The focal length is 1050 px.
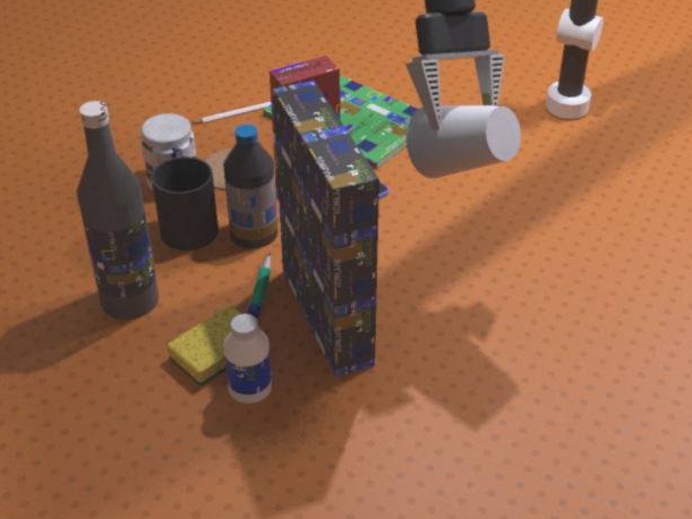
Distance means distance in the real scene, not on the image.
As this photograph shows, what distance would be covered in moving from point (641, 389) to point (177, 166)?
2.255ft

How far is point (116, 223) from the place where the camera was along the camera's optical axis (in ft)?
4.13

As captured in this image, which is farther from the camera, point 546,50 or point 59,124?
point 546,50

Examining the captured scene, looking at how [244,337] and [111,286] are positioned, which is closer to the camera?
[244,337]

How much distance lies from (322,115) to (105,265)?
1.107 feet

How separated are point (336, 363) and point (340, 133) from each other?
28.6 cm

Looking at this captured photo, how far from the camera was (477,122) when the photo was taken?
1.17m

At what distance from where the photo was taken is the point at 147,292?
135.6 centimetres

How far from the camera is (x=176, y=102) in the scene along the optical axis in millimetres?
1743

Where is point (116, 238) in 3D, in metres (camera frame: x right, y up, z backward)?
(-0.278, 0.025, -1.274)

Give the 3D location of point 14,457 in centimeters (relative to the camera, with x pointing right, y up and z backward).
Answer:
(-37.8, -22.5, -120.4)

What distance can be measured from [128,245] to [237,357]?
206 mm

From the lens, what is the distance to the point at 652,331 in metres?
1.35

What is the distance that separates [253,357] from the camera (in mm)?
1213

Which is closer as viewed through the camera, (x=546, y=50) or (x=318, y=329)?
(x=318, y=329)

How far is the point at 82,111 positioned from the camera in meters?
1.19

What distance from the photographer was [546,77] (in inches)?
70.88
